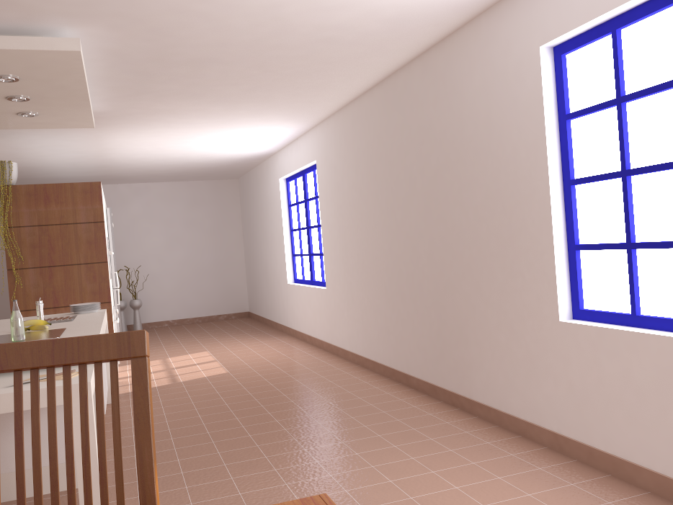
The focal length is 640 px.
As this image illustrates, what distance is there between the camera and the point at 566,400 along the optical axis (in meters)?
3.32

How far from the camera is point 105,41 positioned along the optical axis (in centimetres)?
378

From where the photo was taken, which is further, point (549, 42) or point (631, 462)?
point (549, 42)

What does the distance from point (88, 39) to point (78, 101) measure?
96 centimetres

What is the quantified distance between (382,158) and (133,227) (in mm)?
6805

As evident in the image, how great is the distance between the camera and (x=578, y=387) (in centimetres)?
323

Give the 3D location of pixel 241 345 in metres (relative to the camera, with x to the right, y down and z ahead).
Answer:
(-1.21, 1.19, 8.17)

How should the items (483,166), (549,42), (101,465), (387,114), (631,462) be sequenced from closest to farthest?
(101,465) < (631,462) < (549,42) < (483,166) < (387,114)

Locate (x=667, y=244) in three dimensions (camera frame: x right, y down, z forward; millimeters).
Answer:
(1427, -34, 2738)

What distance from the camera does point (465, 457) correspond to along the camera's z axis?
343 cm

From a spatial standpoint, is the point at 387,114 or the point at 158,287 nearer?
the point at 387,114

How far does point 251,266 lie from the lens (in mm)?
10996

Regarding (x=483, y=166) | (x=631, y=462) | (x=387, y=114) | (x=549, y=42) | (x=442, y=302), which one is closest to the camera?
(x=631, y=462)

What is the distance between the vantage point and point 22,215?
6.12m

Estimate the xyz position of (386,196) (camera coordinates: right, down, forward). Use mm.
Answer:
(418, -468, 5322)

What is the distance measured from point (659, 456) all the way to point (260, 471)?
1.98m

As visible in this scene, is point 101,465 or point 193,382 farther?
point 193,382

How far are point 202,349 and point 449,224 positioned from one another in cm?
469

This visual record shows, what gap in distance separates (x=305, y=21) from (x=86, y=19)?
1.19 meters

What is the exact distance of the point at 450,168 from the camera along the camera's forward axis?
428 centimetres

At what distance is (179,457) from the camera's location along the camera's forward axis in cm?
384

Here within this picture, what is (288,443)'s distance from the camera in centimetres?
394

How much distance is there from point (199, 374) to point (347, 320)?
1582 mm
